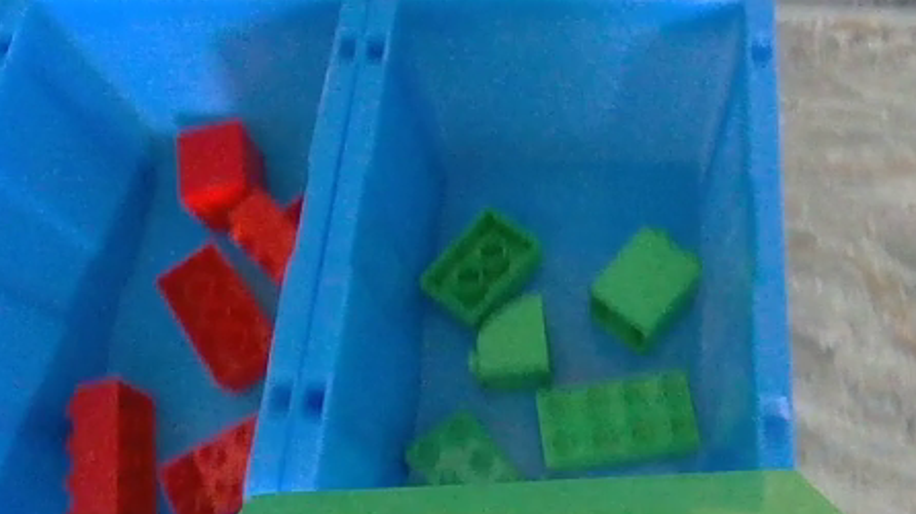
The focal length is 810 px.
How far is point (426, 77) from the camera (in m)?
0.338
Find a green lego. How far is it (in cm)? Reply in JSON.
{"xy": [647, 284], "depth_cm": 34.0}
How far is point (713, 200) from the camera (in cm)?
34.1
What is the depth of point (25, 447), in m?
0.329
